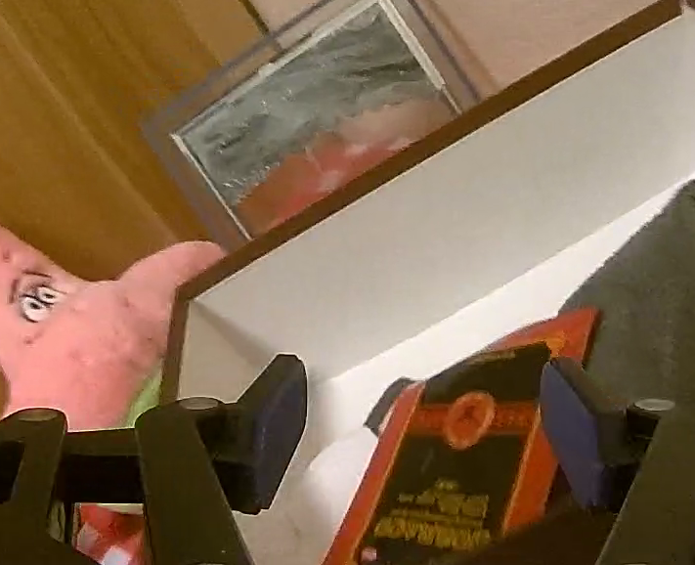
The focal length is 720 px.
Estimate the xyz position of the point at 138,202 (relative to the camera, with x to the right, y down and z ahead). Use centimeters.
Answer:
(-17.9, -6.5, 60.4)

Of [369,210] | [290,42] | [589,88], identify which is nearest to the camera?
[589,88]

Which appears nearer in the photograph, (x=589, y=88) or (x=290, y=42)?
(x=589, y=88)

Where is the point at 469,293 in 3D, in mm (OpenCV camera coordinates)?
(76, 7, 455)

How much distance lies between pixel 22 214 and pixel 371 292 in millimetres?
291

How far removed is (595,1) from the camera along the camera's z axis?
0.447 metres

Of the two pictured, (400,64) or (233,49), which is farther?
(233,49)

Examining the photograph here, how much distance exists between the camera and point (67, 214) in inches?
22.12

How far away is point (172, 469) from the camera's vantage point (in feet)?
0.269

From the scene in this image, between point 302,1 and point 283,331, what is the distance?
0.324 meters

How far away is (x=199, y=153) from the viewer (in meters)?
0.530

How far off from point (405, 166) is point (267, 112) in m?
0.163

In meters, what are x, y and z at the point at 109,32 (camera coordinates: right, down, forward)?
(-0.205, -0.205, 0.570)

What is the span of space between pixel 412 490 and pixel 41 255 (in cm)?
33.1

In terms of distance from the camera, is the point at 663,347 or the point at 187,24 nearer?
the point at 663,347

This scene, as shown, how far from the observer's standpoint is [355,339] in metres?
0.468

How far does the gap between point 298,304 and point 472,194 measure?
12.6 cm

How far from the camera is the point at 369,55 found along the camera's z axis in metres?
0.514

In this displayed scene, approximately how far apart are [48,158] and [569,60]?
403 millimetres

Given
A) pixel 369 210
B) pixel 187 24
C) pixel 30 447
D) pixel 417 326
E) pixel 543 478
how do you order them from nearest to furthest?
pixel 30 447 < pixel 543 478 < pixel 369 210 < pixel 417 326 < pixel 187 24

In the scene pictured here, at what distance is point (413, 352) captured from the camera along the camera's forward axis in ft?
1.511

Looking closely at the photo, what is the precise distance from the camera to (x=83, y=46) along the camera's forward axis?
0.556 m

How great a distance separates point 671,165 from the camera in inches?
16.12
